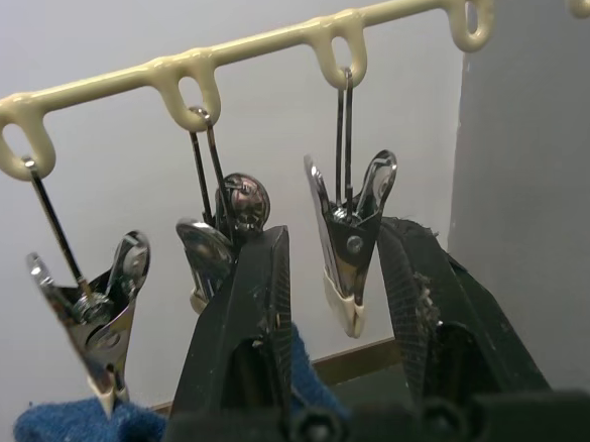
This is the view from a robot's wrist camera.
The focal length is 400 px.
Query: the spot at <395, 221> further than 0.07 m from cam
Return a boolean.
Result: true
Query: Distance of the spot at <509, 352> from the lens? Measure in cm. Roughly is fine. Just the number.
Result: 6
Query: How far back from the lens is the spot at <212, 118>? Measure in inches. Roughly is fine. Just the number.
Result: 6
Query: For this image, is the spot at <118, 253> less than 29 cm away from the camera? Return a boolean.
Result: true
